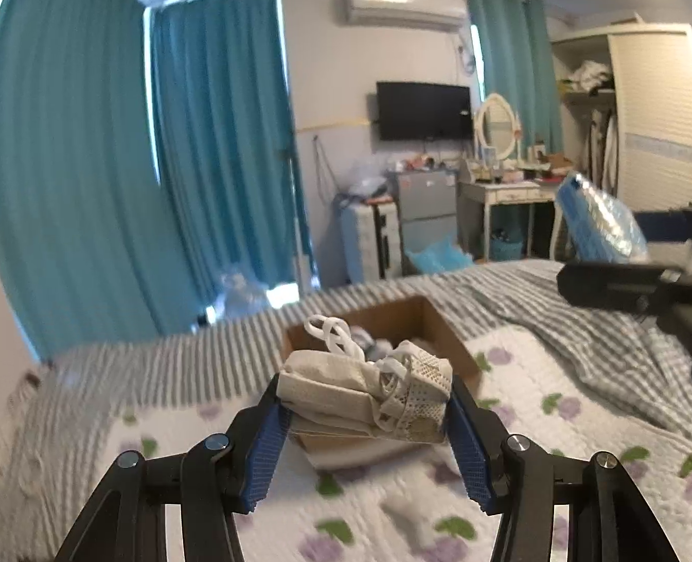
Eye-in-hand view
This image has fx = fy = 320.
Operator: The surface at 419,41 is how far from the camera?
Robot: 178 centimeters.
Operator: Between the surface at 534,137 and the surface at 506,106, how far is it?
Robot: 39 centimeters.
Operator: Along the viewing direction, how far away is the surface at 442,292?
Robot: 68 centimeters.
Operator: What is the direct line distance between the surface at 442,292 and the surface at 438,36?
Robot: 221 centimeters.
